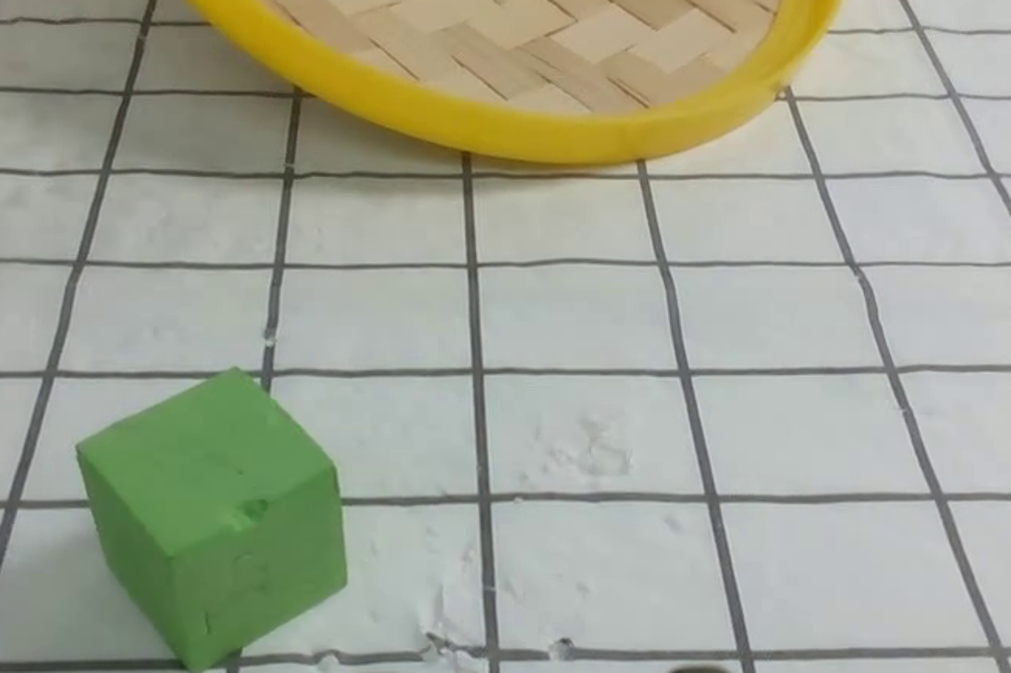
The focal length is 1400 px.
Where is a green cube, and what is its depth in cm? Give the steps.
Pixel: (213, 483)
Opposite edges: (157, 405), (283, 622)
Size in pixels = sqrt((283 - 157)**2 + (622 - 405)**2) = 251 px
Real size ~ 4.7 cm
Depth = focal length * real size / size in pixels = 1400 * 4.7 / 251 = 26.2 cm
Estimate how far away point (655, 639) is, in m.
0.268
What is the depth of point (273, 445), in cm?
25.2
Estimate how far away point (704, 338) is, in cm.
33.3
